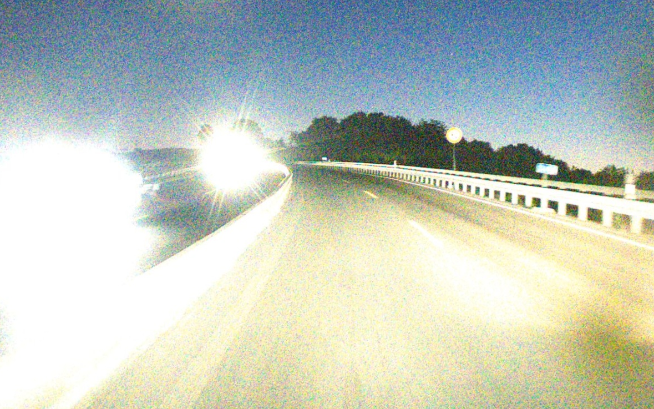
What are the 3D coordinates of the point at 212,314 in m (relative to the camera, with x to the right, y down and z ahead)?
(-1.09, 1.00, 8.74)

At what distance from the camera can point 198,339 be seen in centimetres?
757

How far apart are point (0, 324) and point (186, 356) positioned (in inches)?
92.1

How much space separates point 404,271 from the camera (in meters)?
11.9

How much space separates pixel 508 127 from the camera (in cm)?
4432

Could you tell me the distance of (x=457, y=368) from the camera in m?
6.50

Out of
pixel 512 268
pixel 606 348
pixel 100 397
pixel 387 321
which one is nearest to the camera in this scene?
pixel 100 397

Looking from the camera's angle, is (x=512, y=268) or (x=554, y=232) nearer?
(x=512, y=268)

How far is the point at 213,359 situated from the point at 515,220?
15735 millimetres

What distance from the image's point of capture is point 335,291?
33.5 feet

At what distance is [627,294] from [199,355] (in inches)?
209

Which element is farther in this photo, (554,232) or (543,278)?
(554,232)

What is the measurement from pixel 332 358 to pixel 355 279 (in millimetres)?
4274

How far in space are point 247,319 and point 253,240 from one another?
23.7ft

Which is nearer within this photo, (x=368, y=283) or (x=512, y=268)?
(x=368, y=283)

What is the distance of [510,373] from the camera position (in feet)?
21.0

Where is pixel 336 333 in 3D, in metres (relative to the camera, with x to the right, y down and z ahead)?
(0.08, 1.06, 7.80)

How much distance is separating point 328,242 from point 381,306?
6792 millimetres

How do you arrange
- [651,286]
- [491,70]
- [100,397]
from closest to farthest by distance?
[100,397] < [651,286] < [491,70]

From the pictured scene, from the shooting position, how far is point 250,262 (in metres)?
12.8

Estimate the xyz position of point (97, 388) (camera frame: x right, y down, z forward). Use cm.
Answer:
(-140, 108, 565)

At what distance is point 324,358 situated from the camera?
6.81 meters

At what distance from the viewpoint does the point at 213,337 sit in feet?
24.9
